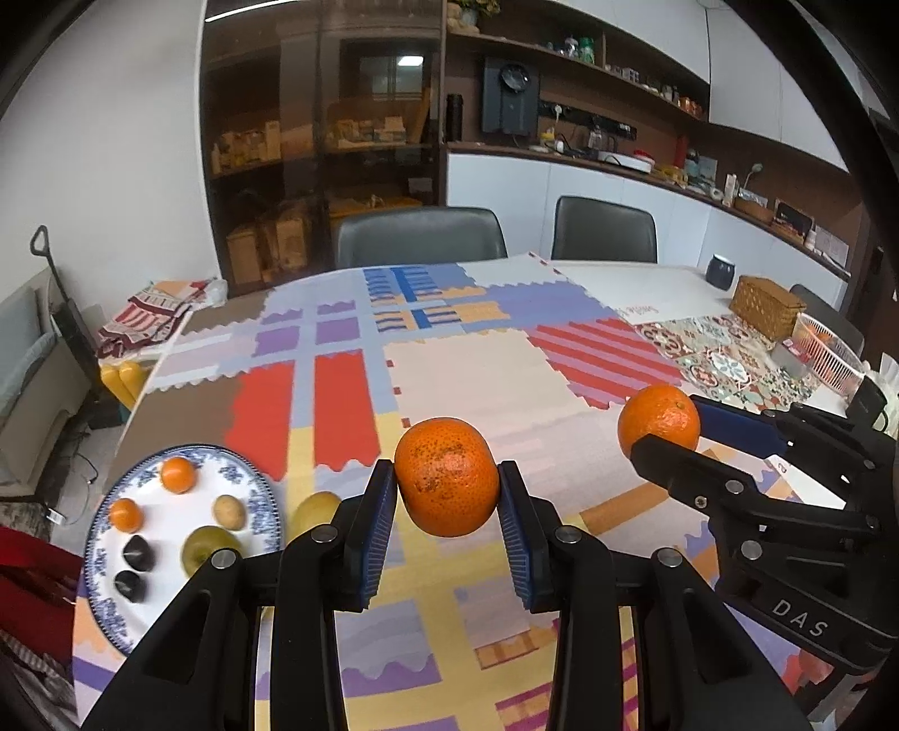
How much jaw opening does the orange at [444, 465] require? 33 millimeters
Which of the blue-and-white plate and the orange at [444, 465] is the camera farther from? The blue-and-white plate
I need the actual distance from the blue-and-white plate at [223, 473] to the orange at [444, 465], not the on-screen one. 248 millimeters
